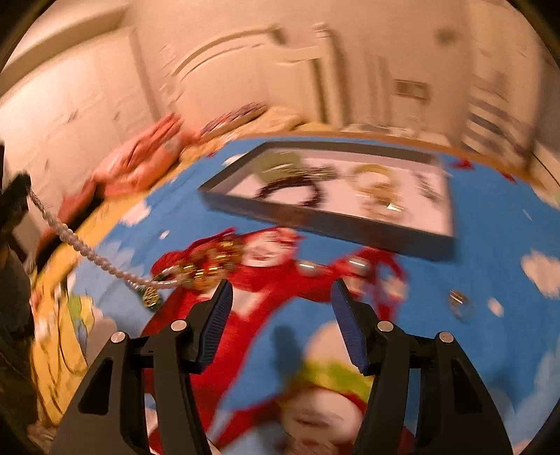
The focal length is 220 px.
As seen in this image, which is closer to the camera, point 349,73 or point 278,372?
point 278,372

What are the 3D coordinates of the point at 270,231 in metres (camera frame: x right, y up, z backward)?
(-0.012, 0.000, -0.226)

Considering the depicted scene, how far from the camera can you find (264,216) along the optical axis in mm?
232

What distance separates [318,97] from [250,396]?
46.31 inches

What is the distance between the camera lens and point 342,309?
95 mm

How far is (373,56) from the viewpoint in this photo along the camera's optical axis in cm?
68.0

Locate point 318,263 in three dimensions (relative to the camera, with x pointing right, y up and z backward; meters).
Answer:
(0.031, -0.027, -0.182)

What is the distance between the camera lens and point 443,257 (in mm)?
143

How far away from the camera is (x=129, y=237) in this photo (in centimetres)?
28.4

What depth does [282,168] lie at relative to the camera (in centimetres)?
28.0

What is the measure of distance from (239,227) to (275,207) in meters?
0.056

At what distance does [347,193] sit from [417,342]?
0.670 ft

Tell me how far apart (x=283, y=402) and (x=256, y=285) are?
99 millimetres

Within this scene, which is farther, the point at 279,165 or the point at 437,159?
the point at 279,165

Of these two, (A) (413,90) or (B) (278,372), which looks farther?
(A) (413,90)

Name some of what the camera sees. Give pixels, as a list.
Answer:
- twisted pearl rope necklace (87, 252)

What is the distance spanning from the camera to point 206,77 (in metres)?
1.163

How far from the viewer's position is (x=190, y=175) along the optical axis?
0.400 meters
